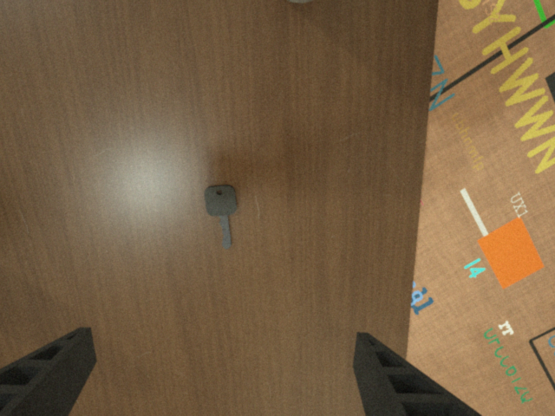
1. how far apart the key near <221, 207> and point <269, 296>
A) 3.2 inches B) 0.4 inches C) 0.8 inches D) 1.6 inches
A
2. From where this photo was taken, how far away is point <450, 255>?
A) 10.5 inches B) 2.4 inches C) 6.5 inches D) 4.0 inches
A
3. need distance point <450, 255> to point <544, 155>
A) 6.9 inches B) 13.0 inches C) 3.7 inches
C
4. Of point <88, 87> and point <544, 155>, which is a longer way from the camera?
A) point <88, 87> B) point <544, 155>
B
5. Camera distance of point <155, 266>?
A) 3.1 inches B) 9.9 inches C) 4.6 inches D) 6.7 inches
B
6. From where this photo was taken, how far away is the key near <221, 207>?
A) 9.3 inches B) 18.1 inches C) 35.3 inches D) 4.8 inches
A
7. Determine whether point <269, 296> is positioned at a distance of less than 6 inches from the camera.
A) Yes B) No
B
